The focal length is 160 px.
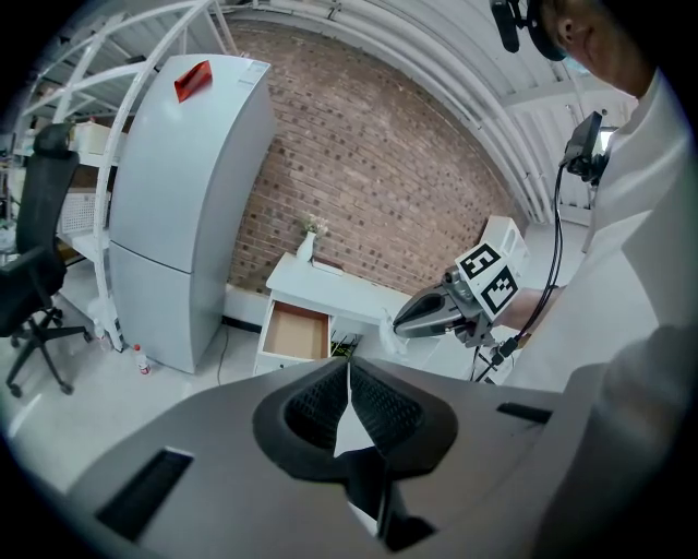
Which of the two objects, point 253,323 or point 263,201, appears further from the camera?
point 253,323

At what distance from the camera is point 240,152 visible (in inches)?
22.39

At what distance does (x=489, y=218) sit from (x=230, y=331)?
3117 millimetres

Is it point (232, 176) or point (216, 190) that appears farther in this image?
point (232, 176)

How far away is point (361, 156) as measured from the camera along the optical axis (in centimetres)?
113.2

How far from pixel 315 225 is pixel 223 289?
86.4 cm

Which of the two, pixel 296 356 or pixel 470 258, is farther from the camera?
pixel 296 356

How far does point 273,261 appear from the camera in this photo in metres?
1.226

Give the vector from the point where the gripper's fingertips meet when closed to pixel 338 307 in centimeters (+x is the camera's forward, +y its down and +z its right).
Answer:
(67.1, 9.7, -7.9)

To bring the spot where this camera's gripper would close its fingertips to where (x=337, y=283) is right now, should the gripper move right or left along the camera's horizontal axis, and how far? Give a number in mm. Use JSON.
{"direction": "left", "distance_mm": 114}

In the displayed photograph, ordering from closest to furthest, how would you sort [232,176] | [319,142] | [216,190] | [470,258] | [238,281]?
1. [470,258]
2. [216,190]
3. [232,176]
4. [319,142]
5. [238,281]

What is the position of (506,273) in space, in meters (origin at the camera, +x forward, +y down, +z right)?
(0.169, -0.004, 0.201)

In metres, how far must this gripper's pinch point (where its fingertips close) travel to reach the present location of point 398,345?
0.169

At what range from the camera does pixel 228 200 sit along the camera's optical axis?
2.239ft

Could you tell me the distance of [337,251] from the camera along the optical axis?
1354 millimetres

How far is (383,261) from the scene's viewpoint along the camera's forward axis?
150.6 centimetres

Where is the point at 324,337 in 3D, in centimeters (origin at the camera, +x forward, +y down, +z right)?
(82.5, 32.5, -15.2)

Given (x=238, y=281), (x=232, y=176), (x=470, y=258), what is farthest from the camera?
(x=238, y=281)

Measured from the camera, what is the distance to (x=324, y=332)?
2.794ft

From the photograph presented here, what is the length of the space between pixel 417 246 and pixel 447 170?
2.785 ft

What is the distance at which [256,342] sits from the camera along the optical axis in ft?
4.094

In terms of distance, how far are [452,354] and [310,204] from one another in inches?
81.71

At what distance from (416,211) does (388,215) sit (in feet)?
0.947

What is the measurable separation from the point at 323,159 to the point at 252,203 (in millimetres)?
618

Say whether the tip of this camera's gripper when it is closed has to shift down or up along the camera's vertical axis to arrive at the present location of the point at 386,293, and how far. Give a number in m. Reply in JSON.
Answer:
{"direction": "down", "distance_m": 0.096}

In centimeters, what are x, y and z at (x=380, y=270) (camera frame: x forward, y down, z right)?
(153.0, -5.7, 25.1)

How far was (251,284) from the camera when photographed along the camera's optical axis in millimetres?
1235
